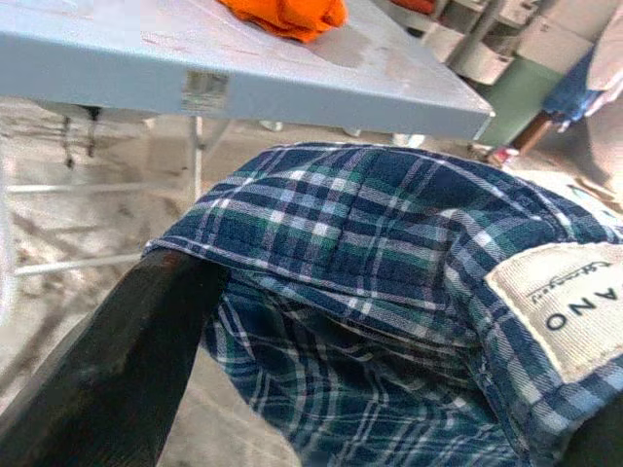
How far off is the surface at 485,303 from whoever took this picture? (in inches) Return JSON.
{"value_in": 2.5}
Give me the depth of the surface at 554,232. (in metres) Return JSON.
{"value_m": 0.067}
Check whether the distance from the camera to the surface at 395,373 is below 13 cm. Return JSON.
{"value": true}
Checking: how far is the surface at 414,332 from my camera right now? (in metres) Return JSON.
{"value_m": 0.077}
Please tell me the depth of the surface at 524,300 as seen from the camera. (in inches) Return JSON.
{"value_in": 2.4}
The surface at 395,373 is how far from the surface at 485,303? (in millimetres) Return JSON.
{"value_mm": 40}
